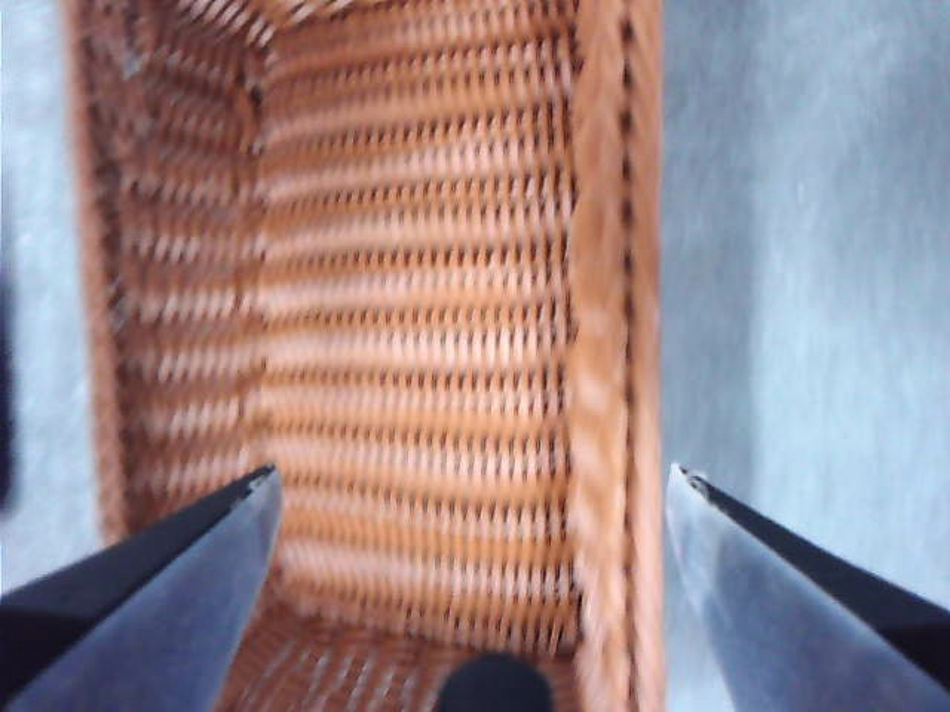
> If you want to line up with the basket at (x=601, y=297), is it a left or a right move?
right
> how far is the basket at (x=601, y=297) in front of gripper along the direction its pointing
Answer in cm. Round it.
5 cm
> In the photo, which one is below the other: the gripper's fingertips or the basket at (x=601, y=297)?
the gripper's fingertips
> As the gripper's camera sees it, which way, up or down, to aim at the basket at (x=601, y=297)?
up
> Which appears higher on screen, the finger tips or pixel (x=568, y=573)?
the finger tips
